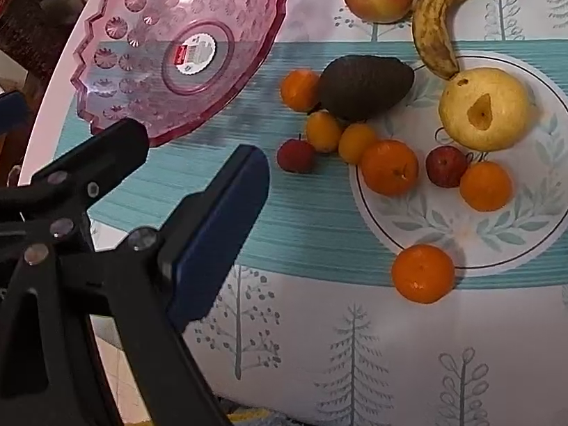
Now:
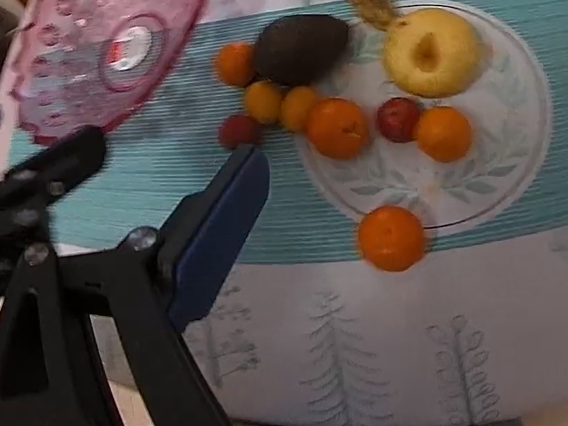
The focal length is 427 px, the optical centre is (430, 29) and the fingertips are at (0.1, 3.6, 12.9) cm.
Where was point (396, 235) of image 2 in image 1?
[428, 271]
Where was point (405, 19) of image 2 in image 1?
[465, 76]
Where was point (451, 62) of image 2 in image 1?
[502, 123]
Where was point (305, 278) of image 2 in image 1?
[338, 295]
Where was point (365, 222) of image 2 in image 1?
[402, 255]
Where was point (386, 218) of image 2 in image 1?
[421, 255]
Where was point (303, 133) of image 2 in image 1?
[357, 166]
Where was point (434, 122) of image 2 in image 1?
[478, 173]
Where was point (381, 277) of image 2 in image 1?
[407, 305]
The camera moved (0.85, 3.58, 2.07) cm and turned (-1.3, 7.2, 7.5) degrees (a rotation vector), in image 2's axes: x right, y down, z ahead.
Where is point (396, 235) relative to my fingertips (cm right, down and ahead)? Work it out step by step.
Match in image 1: (428, 271)
Lens distortion: too large to triangulate
Estimated depth ≈ 24.5 cm
Right of the camera ≈ -2.1 cm
Down from the camera ≈ 12.9 cm
Offset = (right, down, depth) − fingertips = (-2.1, 12.9, 24.5) − (0.1, 3.6, 12.9) = (-2.2, 9.3, 11.6) cm
Between the fingers? no
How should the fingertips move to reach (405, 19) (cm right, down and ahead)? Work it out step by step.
Match in image 1: (465, 76)
Lens distortion: small
Corrected for the turn = (465, 76) rotated by (1.3, -7.2, -7.5) degrees = (417, 65)
Disparity in y = 65 − 19 = 46 px
Pixels from centre = 65 − 29 = 36 px
Depth = (focal length × move down − pixels from centre × move ahead) ÷ disparity = (427 × 3.58 − 36 × 2.07) ÷ 46 = (1528.66 − 74.52) ÷ 46 = 1454.14 ÷ 46 = 31.6 cm
Right of the camera = (x − centre x) × depth ÷ focal length = (405 − 430) × 31.6 ÷ 427 = -1.9 cm
Down from the camera = (y − centre y) × depth ÷ focal length = (19 − 29) × 31.6 ÷ 427 = -0.7 cm
Offset = (right, down, depth) − fingertips = (-1.9, -0.7, 31.6) − (0.1, 3.6, 12.9) = (-2.0, -4.3, 18.7) cm
Between the fingers? no
